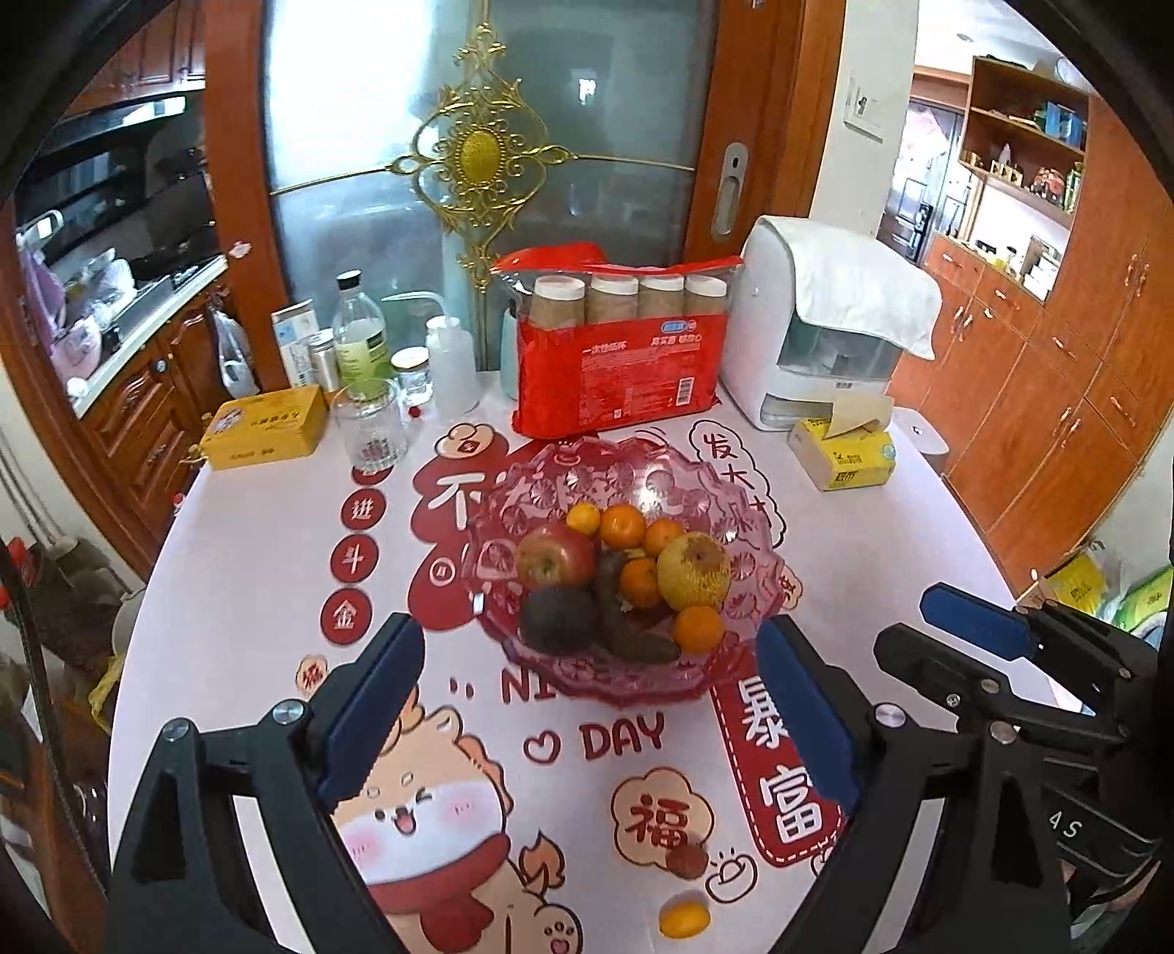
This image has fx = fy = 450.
**Question:** What is the distance between the camera and the yellow tissue box at (x=279, y=425)? Use a full sentence.
**Answer:** The picture puts the yellow tissue box at (x=279, y=425) at a depth of 47.8 centimetres.

**Question:** Give me the direct distance from the brown fruit at (x=695, y=564) to the white appliance at (x=784, y=369). Use a full sentence.
**Answer:** Measured in 3D, the distance from the brown fruit at (x=695, y=564) to the white appliance at (x=784, y=369) is 31.4 centimetres.

**Question:** Who is nearer to the camera, the brown fruit at (x=695, y=564) or the white appliance at (x=784, y=369)? Use a full sentence.
**Answer:** Between the brown fruit at (x=695, y=564) and the white appliance at (x=784, y=369), the one more in the foreground is the brown fruit.

**Question:** Find the distance between the small orange fruit at (x=698, y=627) and the yellow tissue box at (x=279, y=425). Use a full sentence.
**Answer:** Going straight from the small orange fruit at (x=698, y=627) to the yellow tissue box at (x=279, y=425) covers 53.6 centimetres.

**Question:** How wide does the brown fruit at (x=695, y=564) measure? Use a full sentence.
**Answer:** A grasp on the brown fruit at (x=695, y=564) requires a jaw opening of about 6.2 centimetres.

